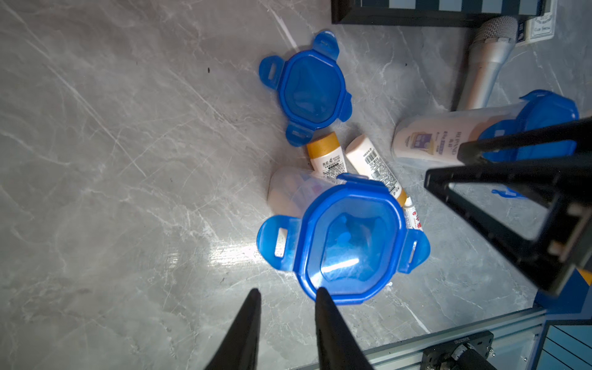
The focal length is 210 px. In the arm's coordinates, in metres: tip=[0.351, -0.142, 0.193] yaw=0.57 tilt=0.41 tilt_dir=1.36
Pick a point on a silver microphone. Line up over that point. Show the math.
Silver microphone: pixel (494, 43)
Spot straight below the gripper: (272, 256)
Offset right in the picture ≈ 0.329 m
Offset up in the picture ≈ 0.188 m
Picture right, in the arm's axes = (cos(yaw), sin(yaw)) = (cos(0.57), sin(0.57)) = (0.842, 0.540)
Picture up, in the arm's axes = (-sin(yaw), cos(yaw)) = (-0.540, 0.842)
Move = offset right · picture right + offset up · picture up = 0.329 · (0.842, 0.540) + 0.188 · (-0.540, 0.842) = (0.175, 0.336) m
New position = tip + move = (0.351, -0.142) + (0.175, 0.336) = (0.526, 0.194) m
Distance to move = √(0.175² + 0.336²) = 0.379 m
Lined up to begin with (within 0.02 m)? 0.379 ≥ 0.02, so no
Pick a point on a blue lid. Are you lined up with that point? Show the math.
Blue lid: pixel (307, 80)
Spot straight below the gripper: (272, 256)
Offset right in the picture ≈ 0.074 m
Offset up in the picture ≈ 0.134 m
Picture right, in the arm's axes = (cos(yaw), sin(yaw)) = (cos(0.57), sin(0.57)) = (0.842, 0.540)
Picture up, in the arm's axes = (-sin(yaw), cos(yaw)) = (-0.540, 0.842)
Move = offset right · picture right + offset up · picture up = 0.074 · (0.842, 0.540) + 0.134 · (-0.540, 0.842) = (-0.010, 0.153) m
New position = tip + move = (0.351, -0.142) + (-0.010, 0.153) = (0.341, 0.011) m
Distance to move = √((-0.010)² + 0.153²) = 0.153 m
Lined up (within 0.02 m)? 0.153 ≥ 0.02, so no
